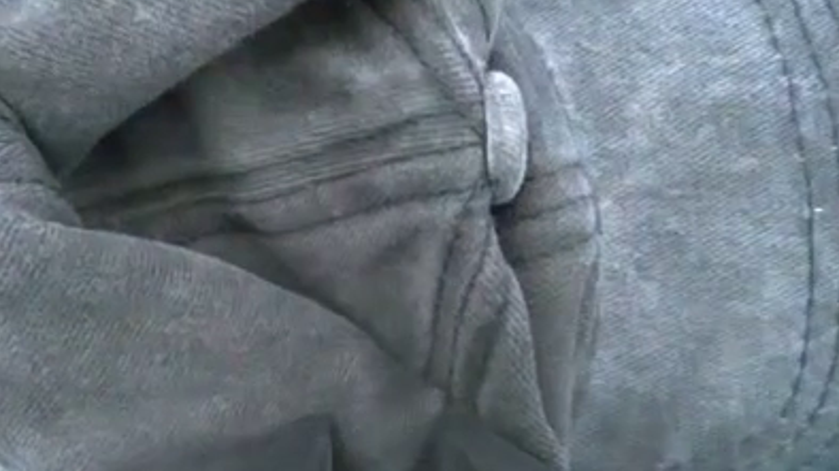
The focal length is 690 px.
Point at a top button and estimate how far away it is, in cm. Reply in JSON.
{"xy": [505, 120], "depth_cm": 10.4}
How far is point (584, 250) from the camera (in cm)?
11.2
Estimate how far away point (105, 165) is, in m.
0.112
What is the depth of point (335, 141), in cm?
10.5
